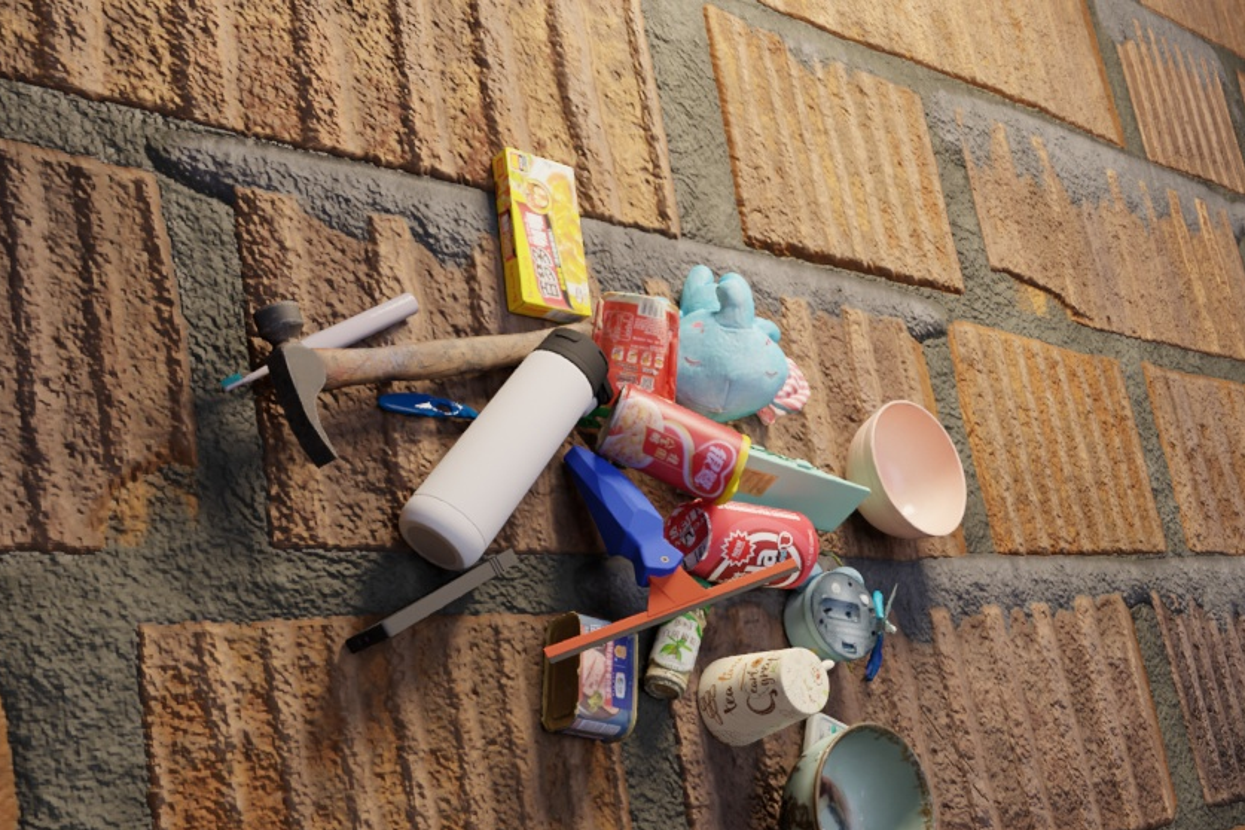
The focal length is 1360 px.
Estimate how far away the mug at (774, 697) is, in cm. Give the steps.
Opposite edges: (696, 705), (829, 687)
Real size across the line of sight ≈ 12.0 cm
Apparent size = √((829 − 696)² + (705 − 687)²) = 134 px
Depth = focal length × real size ÷ apparent size = 1360 × 12.0 ÷ 134 = 121.8 cm
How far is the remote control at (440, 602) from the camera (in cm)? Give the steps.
Opposite edges: (347, 649), (515, 553)
Real size across the line of sight ≈ 14.5 cm
Apparent size = √((515 − 347)² + (649 − 553)²) = 193 px
Depth = focal length × real size ÷ apparent size = 1360 × 14.5 ÷ 193 = 102.2 cm
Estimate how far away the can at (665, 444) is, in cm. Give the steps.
Opposite edges: (609, 418), (741, 475)
Real size across the line of sight ≈ 12.5 cm
Apparent size = √((741 − 609)² + (475 − 418)²) = 144 px
Depth = focal length × real size ÷ apparent size = 1360 × 12.5 ÷ 144 = 118.1 cm
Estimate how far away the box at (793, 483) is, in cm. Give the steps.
Opposite edges: (742, 470), (855, 510)
Real size across the line of sight ≈ 11.4 cm
Apparent size = √((855 − 742)² + (510 − 470)²) = 120 px
Depth = focal length × real size ÷ apparent size = 1360 × 11.4 ÷ 120 = 129.2 cm
